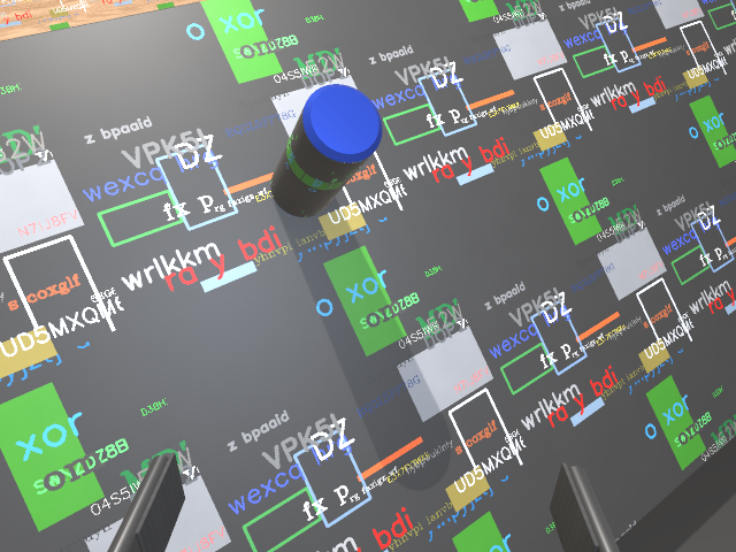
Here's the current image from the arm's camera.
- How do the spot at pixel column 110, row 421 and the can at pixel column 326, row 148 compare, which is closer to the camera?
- the can at pixel column 326, row 148
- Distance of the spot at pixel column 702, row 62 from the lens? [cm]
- 66 cm
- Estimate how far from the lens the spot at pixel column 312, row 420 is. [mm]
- 416 mm
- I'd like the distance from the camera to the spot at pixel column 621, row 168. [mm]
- 579 mm
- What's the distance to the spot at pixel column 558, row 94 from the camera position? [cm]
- 57 cm
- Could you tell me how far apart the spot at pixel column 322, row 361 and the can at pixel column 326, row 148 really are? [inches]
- 7 in
